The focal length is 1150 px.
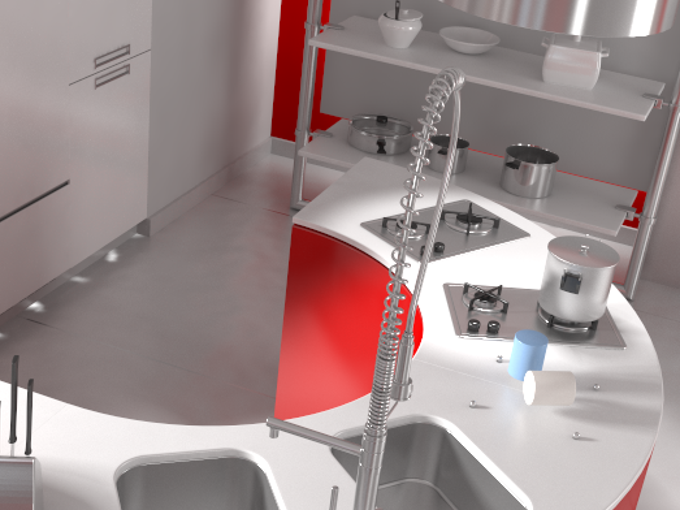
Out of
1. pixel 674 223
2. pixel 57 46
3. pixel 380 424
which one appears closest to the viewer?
pixel 380 424

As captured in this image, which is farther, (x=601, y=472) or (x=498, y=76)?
(x=498, y=76)

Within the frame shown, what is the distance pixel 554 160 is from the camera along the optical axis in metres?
5.17

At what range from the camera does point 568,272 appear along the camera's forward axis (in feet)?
9.67

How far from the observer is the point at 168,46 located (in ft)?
16.5

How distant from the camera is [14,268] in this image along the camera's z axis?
4.35 metres

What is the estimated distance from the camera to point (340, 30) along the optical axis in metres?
5.26

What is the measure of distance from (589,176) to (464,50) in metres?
0.88

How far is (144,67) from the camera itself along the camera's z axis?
192 inches

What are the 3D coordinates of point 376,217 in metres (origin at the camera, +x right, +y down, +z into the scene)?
(0.11, -0.11, 3.56)

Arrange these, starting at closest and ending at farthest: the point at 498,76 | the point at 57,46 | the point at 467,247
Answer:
the point at 467,247, the point at 57,46, the point at 498,76

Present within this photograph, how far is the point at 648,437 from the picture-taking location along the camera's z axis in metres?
2.61

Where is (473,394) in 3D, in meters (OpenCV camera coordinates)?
(0.32, 0.33, 2.70)

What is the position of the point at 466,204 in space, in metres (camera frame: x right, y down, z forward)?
(0.40, -0.16, 3.71)

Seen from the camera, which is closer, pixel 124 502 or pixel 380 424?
pixel 380 424

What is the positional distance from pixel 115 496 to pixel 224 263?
115 inches

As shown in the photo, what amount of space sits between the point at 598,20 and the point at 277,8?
3.51 m

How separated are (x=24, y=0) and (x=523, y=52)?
7.48ft

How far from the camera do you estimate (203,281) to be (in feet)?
16.2

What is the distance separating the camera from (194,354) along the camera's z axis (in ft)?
14.4

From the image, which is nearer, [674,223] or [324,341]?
[324,341]

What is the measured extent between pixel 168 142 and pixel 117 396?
1.53 metres

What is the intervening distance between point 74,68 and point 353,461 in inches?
94.4
